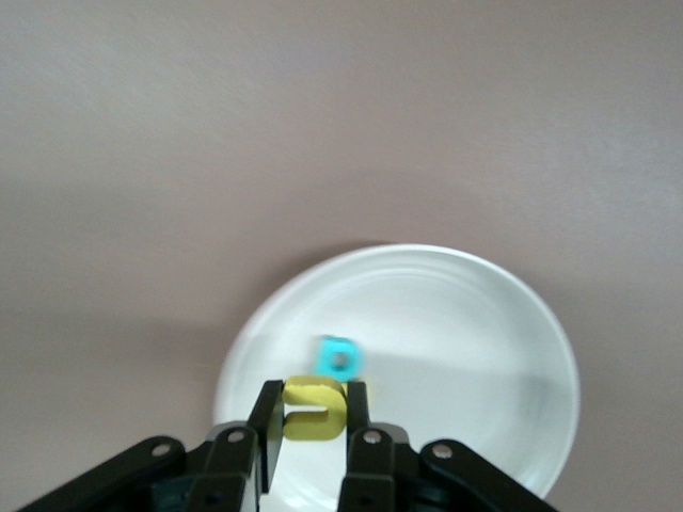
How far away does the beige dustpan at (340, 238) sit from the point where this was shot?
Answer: Not in frame.
Compute the depth of the surface at (74, 122) in camera coordinates.
Answer: Roughly 21.0 centimetres.
Any idea how far the surface at (665, 132) is from the surface at (639, 112)?
Answer: Roughly 2.0 centimetres.
Checking: how far is the beige plate at (501, 341) from my camera right now?
Answer: Roughly 23.7 centimetres.
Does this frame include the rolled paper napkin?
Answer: No.
